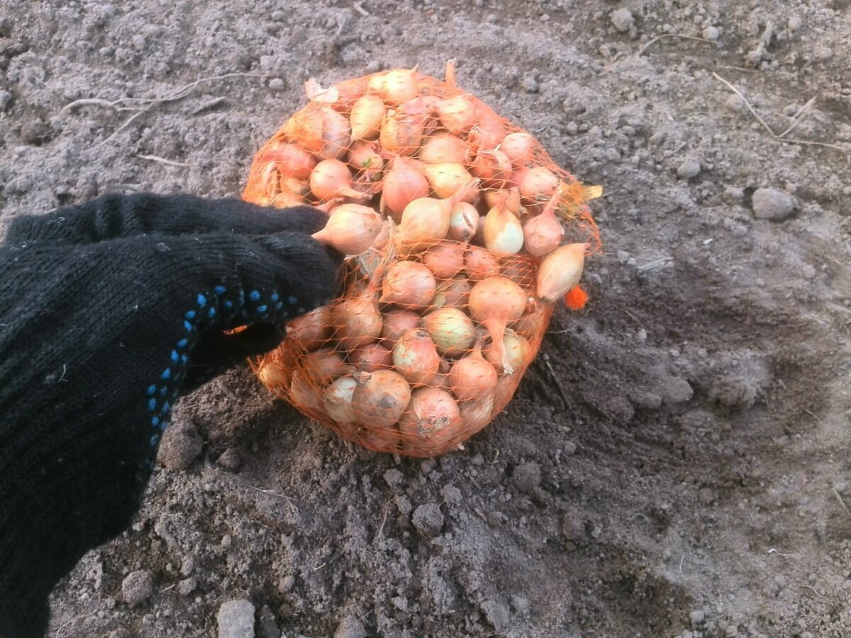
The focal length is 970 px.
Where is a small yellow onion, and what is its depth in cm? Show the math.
Location: (497, 310)
Edges: (493, 277), (506, 373)
Apparent size = √((506 − 493)² + (373 − 277)²) = 97 px
True size ≈ 4.2 cm
Depth = focal length × true size ÷ apparent size = 970 × 4.2 ÷ 97 = 42.0 cm
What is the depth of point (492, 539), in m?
0.460
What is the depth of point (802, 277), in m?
0.522
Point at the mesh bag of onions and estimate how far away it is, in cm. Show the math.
Location: (420, 259)
Edges: (417, 454), (424, 76)
Apparent size = √((424 − 417)² + (454 − 76)²) = 378 px
True size ≈ 16.8 cm
Depth = focal length × true size ÷ apparent size = 970 × 16.8 ÷ 378 = 43.1 cm
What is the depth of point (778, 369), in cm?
50.4
